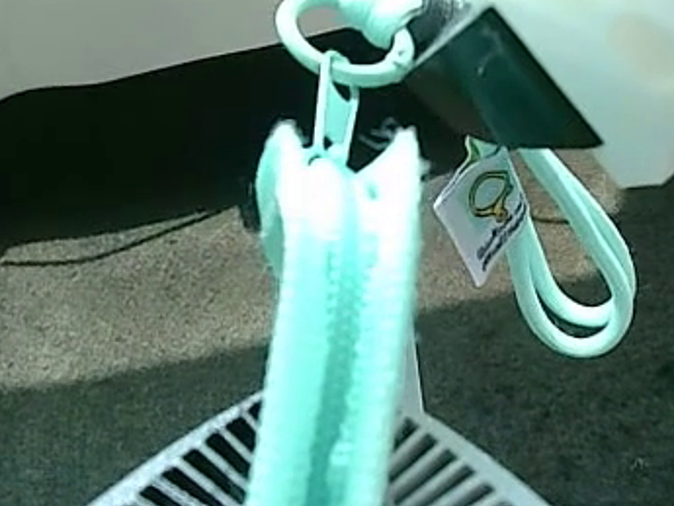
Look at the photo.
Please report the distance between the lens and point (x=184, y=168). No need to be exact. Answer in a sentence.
Point (x=184, y=168) is at a depth of 48 cm.
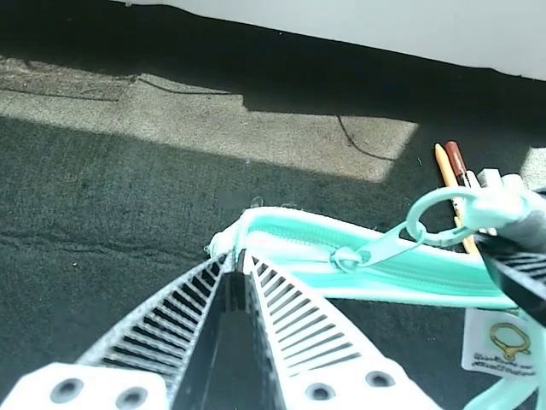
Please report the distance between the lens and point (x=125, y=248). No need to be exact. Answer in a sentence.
Point (x=125, y=248) is at a depth of 31 cm.
